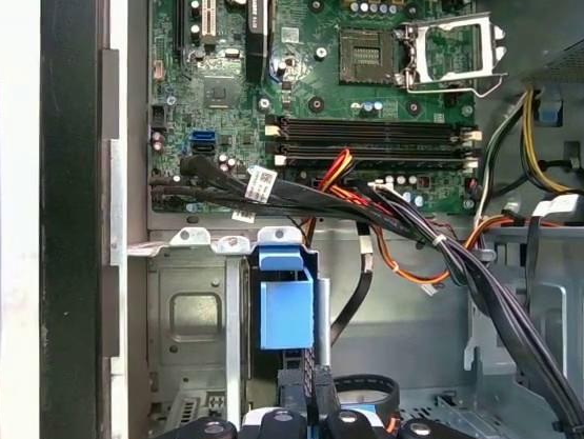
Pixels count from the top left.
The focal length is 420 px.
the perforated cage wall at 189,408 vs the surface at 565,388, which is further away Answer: the perforated cage wall at 189,408
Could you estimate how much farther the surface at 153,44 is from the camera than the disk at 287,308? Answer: 13.1 cm
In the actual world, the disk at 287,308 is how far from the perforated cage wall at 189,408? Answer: 16.2 cm
